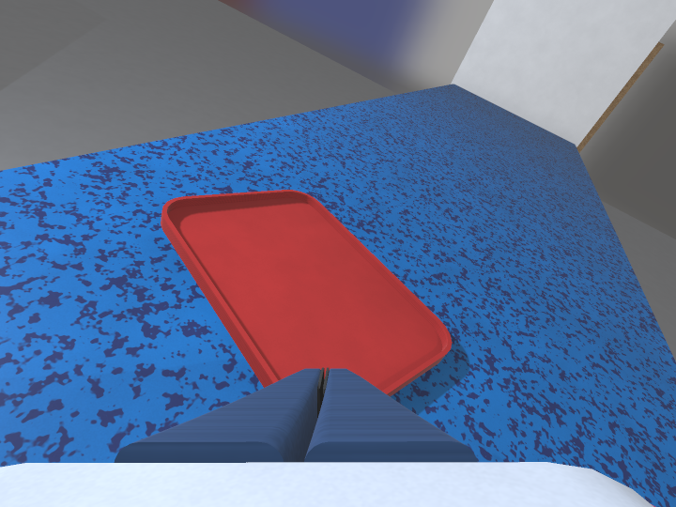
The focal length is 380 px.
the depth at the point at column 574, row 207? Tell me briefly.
70.1 centimetres.
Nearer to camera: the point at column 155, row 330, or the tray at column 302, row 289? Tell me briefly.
The point at column 155, row 330, it seems.
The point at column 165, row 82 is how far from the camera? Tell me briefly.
Roughly 220.5 centimetres from the viewpoint.
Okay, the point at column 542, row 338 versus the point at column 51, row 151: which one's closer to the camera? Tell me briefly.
Closer: the point at column 542, row 338
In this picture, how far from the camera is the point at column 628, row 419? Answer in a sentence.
That's 27.9 centimetres.
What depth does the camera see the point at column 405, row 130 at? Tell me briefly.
68.6 centimetres from the camera.
